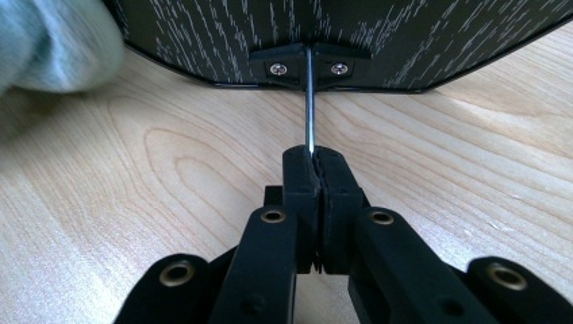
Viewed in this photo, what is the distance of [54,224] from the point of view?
107 millimetres

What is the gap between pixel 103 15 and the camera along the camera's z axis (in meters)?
0.097

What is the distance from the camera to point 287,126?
0.424 feet

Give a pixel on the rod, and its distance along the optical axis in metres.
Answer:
(310,107), 0.097 metres

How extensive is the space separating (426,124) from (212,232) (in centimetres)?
10.1

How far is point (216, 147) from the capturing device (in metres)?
0.124

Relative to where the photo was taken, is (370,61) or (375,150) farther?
(375,150)

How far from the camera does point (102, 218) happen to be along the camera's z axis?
0.108m

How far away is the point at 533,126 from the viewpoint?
12.9 centimetres

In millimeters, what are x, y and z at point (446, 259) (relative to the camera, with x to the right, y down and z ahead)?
(55, 34, 100)

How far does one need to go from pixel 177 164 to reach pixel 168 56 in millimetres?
44

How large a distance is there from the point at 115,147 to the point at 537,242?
0.166m

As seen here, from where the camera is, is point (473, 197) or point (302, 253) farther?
point (473, 197)

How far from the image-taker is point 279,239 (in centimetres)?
6.3

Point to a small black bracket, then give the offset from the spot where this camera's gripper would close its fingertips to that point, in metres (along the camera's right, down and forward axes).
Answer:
(292, 65), offset (-0.007, -0.039, -0.015)

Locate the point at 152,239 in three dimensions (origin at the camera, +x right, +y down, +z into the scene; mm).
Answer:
(-48, 28, 104)

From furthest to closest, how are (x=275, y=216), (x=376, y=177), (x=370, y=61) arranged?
(x=376, y=177)
(x=370, y=61)
(x=275, y=216)

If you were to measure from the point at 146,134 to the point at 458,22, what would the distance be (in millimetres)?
125

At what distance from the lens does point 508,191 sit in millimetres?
113
